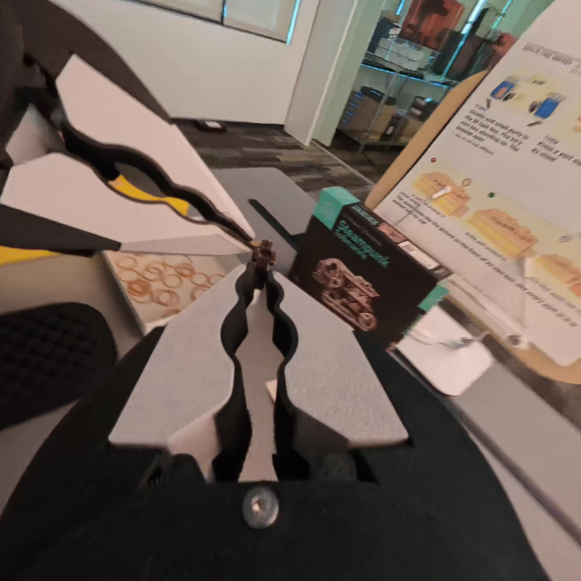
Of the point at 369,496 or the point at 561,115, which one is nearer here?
the point at 369,496

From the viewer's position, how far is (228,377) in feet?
0.25

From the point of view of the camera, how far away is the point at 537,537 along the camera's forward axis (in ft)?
1.17

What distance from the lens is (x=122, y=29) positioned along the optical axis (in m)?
2.07

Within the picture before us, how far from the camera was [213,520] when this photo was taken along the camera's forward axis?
47 mm

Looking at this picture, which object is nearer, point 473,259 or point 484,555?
point 484,555

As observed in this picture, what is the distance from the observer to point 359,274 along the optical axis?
0.41m

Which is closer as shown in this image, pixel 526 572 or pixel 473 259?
pixel 526 572

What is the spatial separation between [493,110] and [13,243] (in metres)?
0.48

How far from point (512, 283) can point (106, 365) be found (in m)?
0.46

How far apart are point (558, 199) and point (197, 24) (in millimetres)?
2974

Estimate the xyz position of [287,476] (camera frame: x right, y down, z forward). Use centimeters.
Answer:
(-0.5, 19.0, 31.0)

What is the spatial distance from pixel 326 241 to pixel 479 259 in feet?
0.61

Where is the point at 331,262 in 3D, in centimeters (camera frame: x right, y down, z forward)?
(5.5, -4.0, 44.1)

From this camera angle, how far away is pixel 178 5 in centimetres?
223.4

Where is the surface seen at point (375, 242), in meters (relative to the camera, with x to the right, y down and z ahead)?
(0.100, -0.057, 0.378)

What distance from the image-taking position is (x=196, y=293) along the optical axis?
1.436 ft

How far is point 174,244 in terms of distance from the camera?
0.13 m

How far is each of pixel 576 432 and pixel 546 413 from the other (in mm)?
43

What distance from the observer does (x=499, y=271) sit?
0.38 metres
